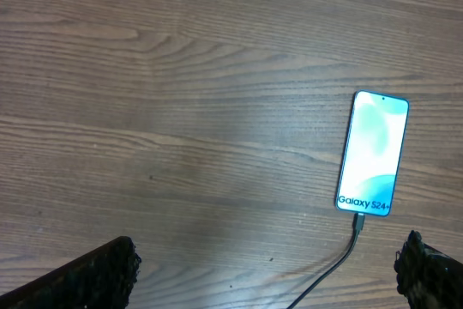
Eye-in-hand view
<question>Sideways, where's the phone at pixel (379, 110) compared to the fingertips (inches)?</question>
<answer>From here, 5.5 inches right.</answer>
<question>After a 6 inches push forward along its pointing axis, is the end effector still shy of the phone?</question>
<answer>Yes.</answer>
